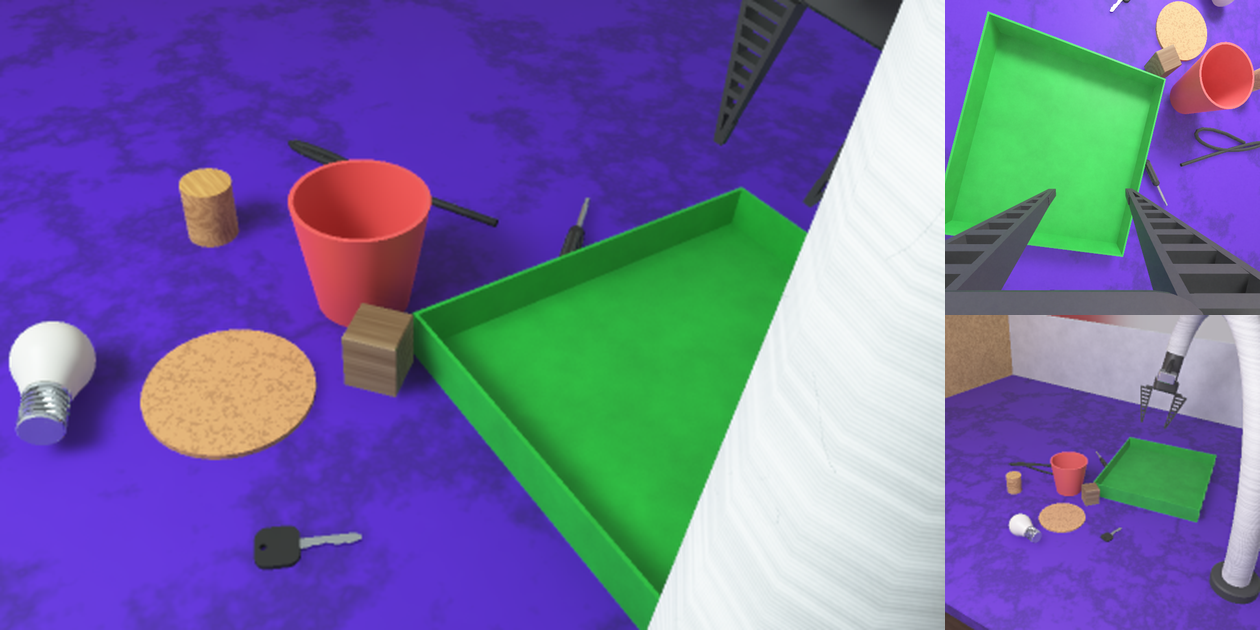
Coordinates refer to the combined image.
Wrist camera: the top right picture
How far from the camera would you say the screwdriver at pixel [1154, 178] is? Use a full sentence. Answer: The distance between the lens and the screwdriver at pixel [1154, 178] is 27.1 centimetres.
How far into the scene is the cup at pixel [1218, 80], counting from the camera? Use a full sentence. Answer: The range from the camera to the cup at pixel [1218, 80] is 25.8 centimetres.
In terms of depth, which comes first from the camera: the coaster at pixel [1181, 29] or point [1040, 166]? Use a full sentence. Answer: Between the coaster at pixel [1181, 29] and point [1040, 166], the lens is nearest to point [1040, 166].
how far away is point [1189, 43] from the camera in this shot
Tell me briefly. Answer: In camera coordinates, point [1189, 43] has a depth of 28.6 centimetres.
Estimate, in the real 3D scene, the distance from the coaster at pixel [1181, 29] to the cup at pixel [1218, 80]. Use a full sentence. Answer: In the real scene, the coaster at pixel [1181, 29] and the cup at pixel [1218, 80] are separated by 11.7 centimetres, point to point.
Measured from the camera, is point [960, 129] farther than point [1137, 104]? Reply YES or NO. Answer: NO.
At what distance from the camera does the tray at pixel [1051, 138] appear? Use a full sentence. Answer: The estimated depth of the tray at pixel [1051, 138] from the camera is 24.6 centimetres.
